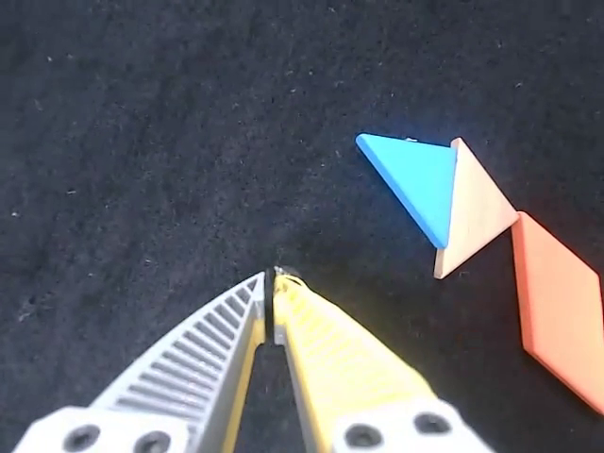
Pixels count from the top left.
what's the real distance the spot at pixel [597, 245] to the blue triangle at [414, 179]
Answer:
2.9 inches.
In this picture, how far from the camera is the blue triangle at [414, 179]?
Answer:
5.8 inches.
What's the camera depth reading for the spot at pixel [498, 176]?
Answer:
6.2 inches.
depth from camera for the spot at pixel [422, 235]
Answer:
6.1 inches.
